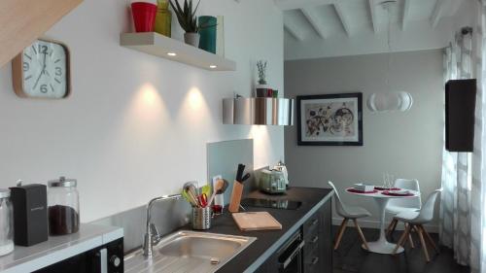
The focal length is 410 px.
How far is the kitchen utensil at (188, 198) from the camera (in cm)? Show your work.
Opposite edges: (182, 190), (197, 205)
Actual size ~ 12.0 cm
Apparent size = sqrt((197 - 182)**2 + (205 - 190)**2) = 21 px
Distance from the camera = focal length * actual size / apparent size = 410 * 12.0 / 21 = 234.3 cm
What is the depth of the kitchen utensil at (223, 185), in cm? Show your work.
Opposite edges: (225, 178), (218, 194)
Actual size ~ 11.8 cm
Apparent size = sqrt((225 - 218)**2 + (194 - 178)**2) = 17 px
Distance from the camera = focal length * actual size / apparent size = 410 * 11.8 / 17 = 284.6 cm
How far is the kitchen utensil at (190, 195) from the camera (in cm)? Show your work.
Opposite edges: (189, 181), (193, 205)
Actual size ~ 14.2 cm
Apparent size = sqrt((193 - 189)**2 + (205 - 181)**2) = 24 px
Distance from the camera = focal length * actual size / apparent size = 410 * 14.2 / 24 = 242.6 cm
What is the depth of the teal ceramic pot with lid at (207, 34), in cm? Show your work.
Opposite edges: (208, 15), (207, 51)
Actual size ~ 20.9 cm
Apparent size = sqrt((208 - 207)**2 + (51 - 15)**2) = 36 px
Distance from the camera = focal length * actual size / apparent size = 410 * 20.9 / 36 = 238.0 cm
